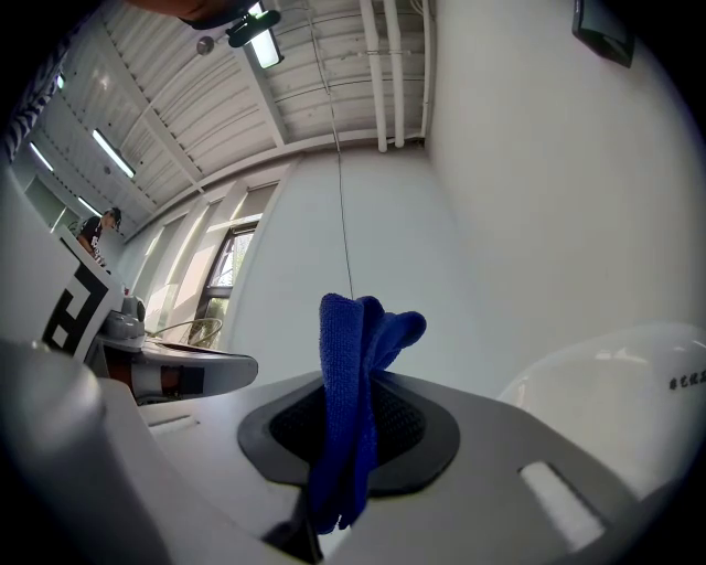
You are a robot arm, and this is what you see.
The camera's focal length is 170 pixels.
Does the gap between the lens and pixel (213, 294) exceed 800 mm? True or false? true
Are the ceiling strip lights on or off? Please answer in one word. On
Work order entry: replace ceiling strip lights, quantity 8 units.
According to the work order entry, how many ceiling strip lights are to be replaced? 8 units
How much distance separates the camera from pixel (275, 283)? I'd say 976 mm.
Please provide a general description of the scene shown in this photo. The wide-angle view shows an indoor space with pale walls, tall windows on the left, and a white ceiling with exposed beams, pipes and strip lights. Grey and white equipment fills the foreground, where a blue cloth appears against a black part. A person in a dark top and a cap is visible in the background on the left.
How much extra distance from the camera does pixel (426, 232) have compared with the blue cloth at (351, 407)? by 882 mm
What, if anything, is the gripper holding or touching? The gripper appears to be holding a blue cloth.
